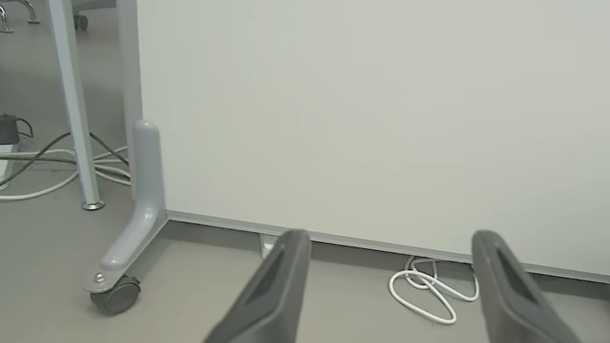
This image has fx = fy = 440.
distance from camera to point (376, 132)? Tell me briefly.
72.7 cm, roughly.
I want to know how far point (210, 284) is from point (360, 78). Tell me briefly.
Estimated: 43.9 cm.
Checking: how far is point (384, 180) from my camera right now? Tell me briefly.
It's roughly 76.3 cm from the lens.
Is point (210, 284) less than 40 cm away from where the picture was taken?
No
how far away is point (346, 171) from the camera in this shot
Tell me briefly.
Around 76.8 cm.
What is the depth value of point (360, 78)? Tell me briefly.
69.1 cm.
What's the camera's distance to point (241, 9)? Tell me briefly.
The camera is 68.2 cm from point (241, 9).
What's the distance to point (418, 65) from the camera position? Tell me briefly.
66.7 cm or so.
